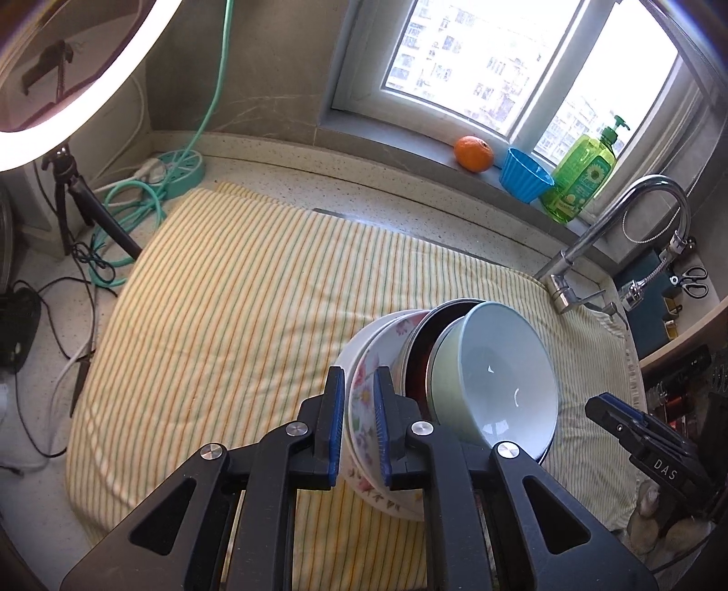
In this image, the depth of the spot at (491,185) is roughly 44 cm.
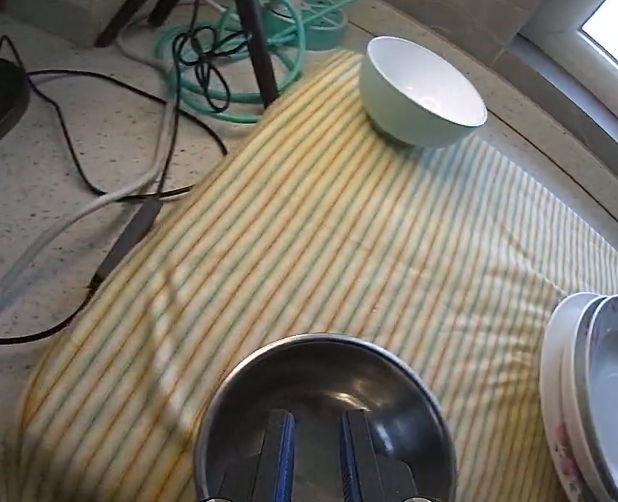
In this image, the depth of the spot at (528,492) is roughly 23 cm.
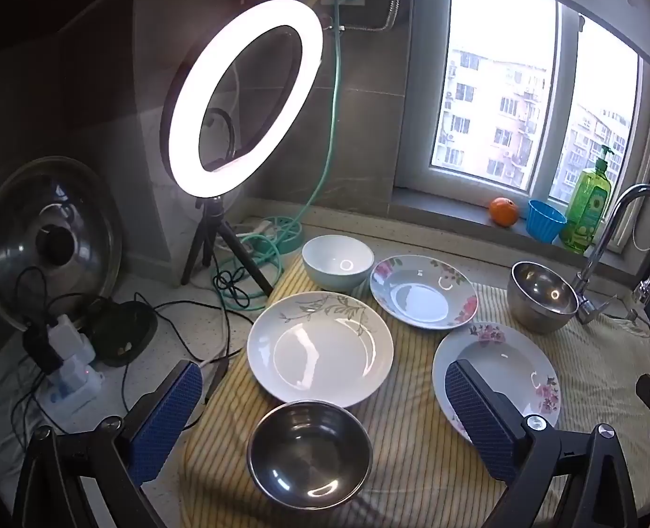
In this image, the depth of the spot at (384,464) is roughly 25 cm.
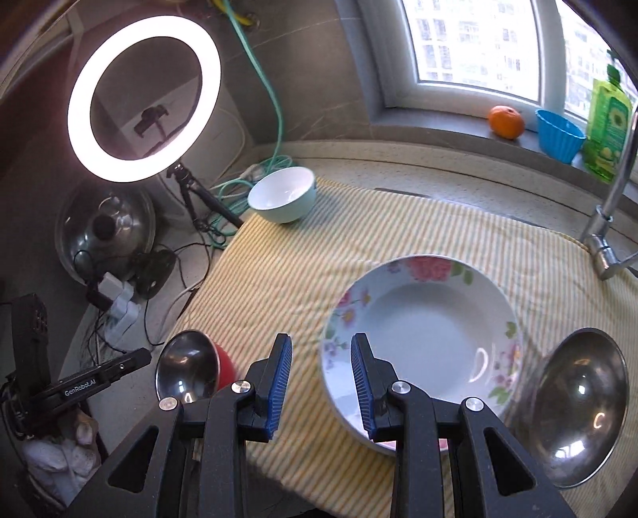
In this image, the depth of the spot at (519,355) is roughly 15 cm.
